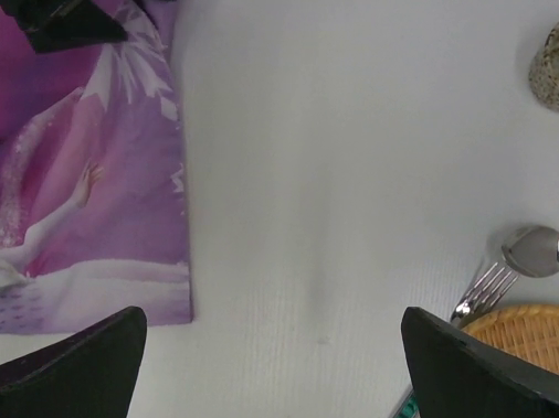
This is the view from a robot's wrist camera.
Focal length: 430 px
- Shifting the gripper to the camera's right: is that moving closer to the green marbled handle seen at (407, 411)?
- Yes
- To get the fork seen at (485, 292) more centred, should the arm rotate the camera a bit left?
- No
